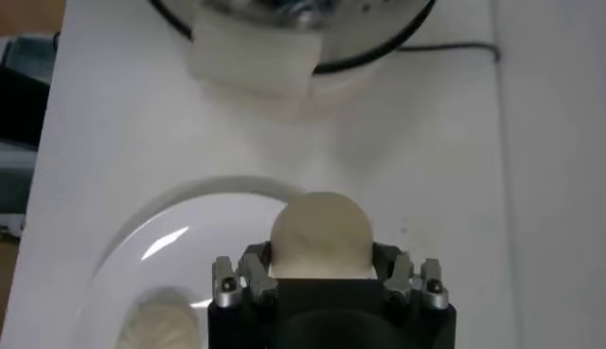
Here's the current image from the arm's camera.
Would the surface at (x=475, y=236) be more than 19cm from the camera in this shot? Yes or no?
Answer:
Yes.
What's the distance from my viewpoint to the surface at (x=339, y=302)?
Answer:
15.0cm.
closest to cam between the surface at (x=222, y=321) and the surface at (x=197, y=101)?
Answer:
The surface at (x=222, y=321).
